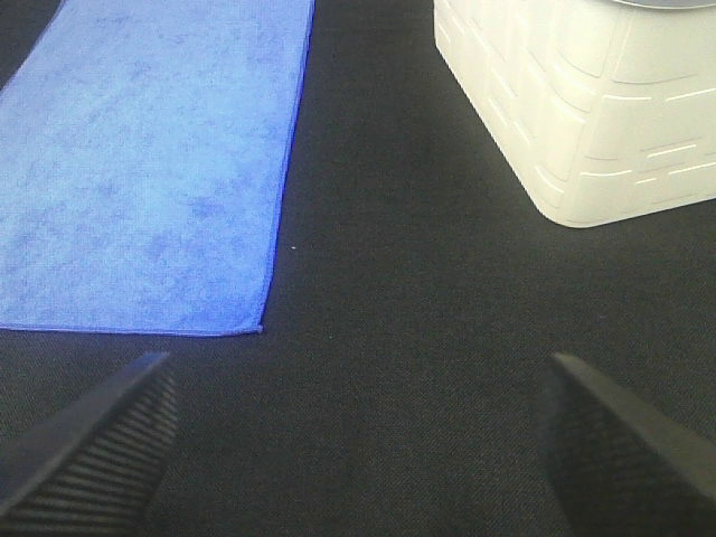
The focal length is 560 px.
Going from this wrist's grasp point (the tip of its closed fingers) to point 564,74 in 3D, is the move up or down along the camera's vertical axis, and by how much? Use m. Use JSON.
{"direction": "up", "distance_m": 0.132}

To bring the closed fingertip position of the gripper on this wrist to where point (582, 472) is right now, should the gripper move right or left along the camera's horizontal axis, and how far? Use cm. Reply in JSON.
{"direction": "right", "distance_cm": 4.0}

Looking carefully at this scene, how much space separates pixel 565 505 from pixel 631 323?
0.299 metres

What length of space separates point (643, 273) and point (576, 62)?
168 millimetres

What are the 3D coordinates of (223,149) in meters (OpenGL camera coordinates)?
(-0.121, 0.090, -0.504)

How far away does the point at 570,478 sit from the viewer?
0.107m

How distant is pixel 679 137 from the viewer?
1.119ft

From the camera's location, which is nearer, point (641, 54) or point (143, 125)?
point (641, 54)

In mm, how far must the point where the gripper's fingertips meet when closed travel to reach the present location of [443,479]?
229

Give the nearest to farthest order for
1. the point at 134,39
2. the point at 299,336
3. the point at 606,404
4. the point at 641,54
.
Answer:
1. the point at 606,404
2. the point at 641,54
3. the point at 299,336
4. the point at 134,39

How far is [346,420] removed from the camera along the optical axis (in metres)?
0.348

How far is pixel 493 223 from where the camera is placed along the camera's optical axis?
17.15 inches

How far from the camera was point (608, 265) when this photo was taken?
40.3 centimetres

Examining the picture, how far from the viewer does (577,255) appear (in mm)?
409

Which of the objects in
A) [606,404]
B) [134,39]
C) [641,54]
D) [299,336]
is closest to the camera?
[606,404]

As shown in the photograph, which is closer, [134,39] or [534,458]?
[534,458]

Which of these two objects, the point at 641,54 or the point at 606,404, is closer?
the point at 606,404

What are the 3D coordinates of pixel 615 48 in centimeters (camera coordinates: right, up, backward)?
(13.0, 10.1, -28.5)

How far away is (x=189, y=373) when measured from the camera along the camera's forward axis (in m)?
0.377

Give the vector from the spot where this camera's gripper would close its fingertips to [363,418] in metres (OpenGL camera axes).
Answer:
(0.003, -0.074, -0.227)

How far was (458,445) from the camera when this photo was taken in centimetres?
33.2

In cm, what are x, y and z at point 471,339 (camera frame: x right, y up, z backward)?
(7.6, -6.0, -37.5)

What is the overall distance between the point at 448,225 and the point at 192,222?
204 mm

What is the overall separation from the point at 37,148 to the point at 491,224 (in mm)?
412

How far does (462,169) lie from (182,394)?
0.280 m

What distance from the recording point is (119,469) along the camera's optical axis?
0.094 m

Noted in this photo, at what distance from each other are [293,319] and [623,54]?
25.8cm
